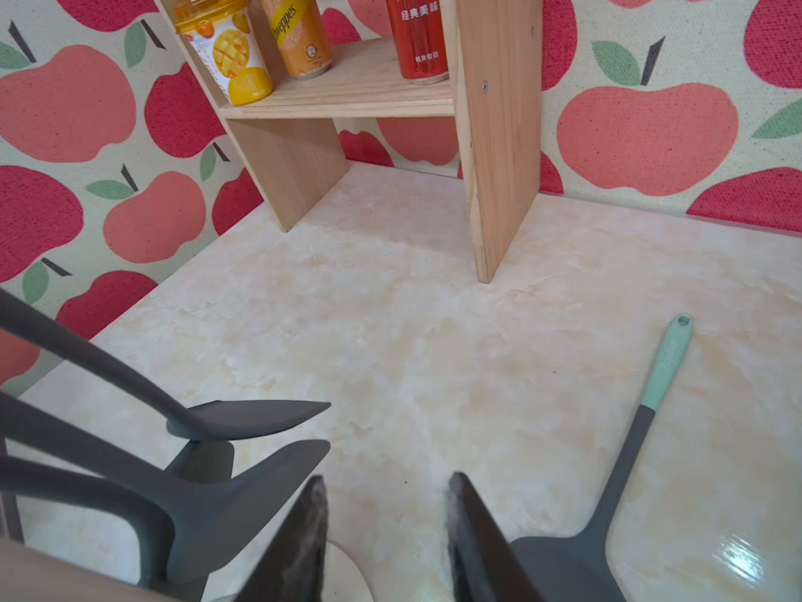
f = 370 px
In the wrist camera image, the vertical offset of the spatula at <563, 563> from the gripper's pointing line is 193 millimeters down.
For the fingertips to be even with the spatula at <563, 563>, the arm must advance 90 millimeters.
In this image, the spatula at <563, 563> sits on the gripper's right.
